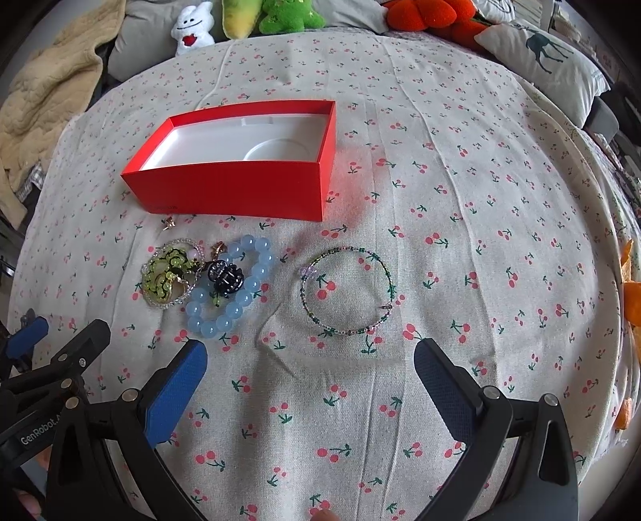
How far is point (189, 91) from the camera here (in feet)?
1.01

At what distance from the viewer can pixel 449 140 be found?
221 mm

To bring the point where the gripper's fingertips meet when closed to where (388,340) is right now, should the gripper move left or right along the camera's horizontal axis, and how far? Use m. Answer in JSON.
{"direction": "right", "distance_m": 0.044}

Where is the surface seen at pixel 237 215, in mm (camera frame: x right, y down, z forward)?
(-63, -46, 194)

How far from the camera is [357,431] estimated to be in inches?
4.60

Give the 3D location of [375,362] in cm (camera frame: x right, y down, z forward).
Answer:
(3.6, 5.3, 13.2)

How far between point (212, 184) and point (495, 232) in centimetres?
23.5

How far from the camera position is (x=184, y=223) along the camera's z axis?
0.651 ft

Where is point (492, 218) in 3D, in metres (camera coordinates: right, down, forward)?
(0.162, -0.048, 0.177)

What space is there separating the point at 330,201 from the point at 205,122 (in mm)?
157

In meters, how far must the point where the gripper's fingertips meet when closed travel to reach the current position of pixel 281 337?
0.03

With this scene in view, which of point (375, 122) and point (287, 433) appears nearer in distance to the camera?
point (287, 433)

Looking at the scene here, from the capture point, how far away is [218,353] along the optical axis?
145mm

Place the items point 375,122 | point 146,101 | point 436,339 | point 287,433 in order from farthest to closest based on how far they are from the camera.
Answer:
point 146,101 > point 375,122 > point 436,339 > point 287,433

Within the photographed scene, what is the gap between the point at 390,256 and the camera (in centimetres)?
16.8

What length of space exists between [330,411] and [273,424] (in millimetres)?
34

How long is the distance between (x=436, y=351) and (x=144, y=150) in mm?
277

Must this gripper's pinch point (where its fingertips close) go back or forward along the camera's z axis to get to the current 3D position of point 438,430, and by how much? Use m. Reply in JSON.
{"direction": "back", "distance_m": 0.019}

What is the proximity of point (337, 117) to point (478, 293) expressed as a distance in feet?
0.76

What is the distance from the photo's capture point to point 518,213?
0.18 m

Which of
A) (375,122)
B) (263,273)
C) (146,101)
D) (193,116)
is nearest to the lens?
(263,273)

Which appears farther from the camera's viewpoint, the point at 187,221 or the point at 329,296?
the point at 187,221

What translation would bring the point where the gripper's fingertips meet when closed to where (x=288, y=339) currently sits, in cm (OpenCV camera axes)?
(-1.7, 0.5, 1.7)

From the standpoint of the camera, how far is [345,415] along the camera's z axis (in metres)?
0.12

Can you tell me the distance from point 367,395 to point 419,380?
0.03 metres

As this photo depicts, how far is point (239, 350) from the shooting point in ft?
0.48

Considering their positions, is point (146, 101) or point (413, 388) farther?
point (146, 101)
